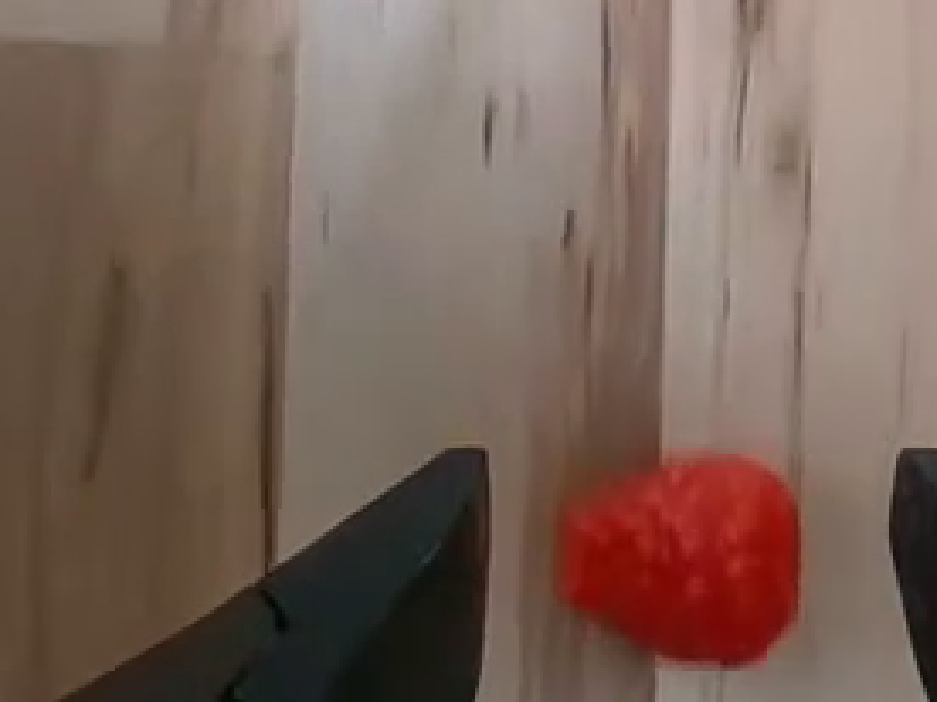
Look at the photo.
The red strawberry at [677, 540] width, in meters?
About 0.027 meters across.
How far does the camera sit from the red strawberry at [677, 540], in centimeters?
I'd estimate 12.1 centimeters.
